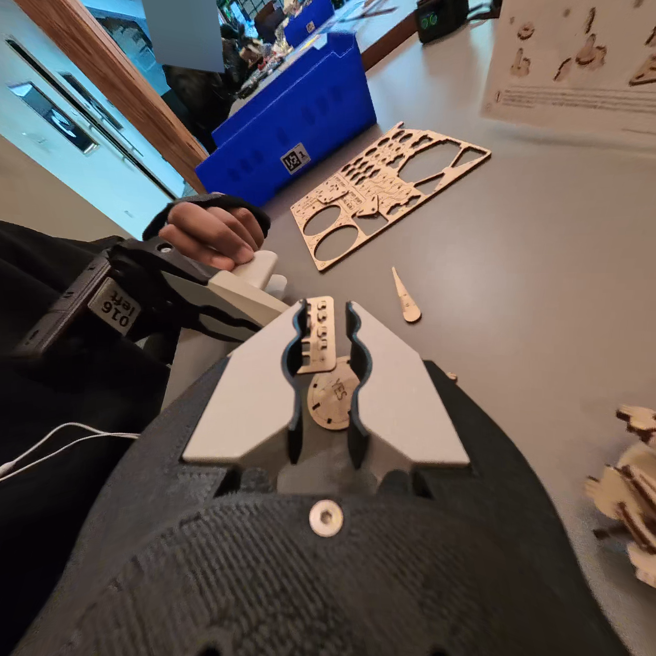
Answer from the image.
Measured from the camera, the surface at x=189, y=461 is 6.3 cm away.
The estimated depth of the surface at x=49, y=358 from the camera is 16.6 cm.
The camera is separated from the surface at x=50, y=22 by 120.6 cm.
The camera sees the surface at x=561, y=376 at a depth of 13.3 cm.
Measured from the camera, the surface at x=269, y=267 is 18.7 cm away.
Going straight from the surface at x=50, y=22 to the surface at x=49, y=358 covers 200.5 cm.
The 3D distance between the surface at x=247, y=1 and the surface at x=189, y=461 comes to 695.2 cm.
